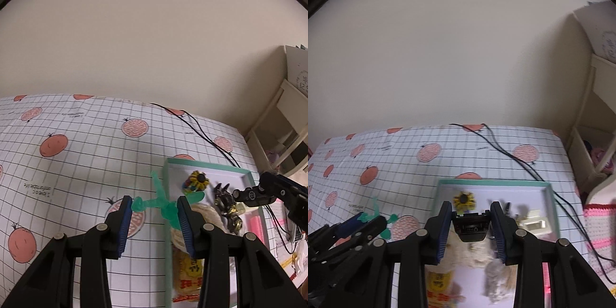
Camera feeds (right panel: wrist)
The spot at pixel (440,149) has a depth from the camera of 399 mm.
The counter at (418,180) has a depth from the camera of 336 mm.
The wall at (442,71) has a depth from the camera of 385 mm.
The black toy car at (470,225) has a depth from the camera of 109 mm.
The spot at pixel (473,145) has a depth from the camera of 394 mm.
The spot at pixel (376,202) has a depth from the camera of 303 mm.
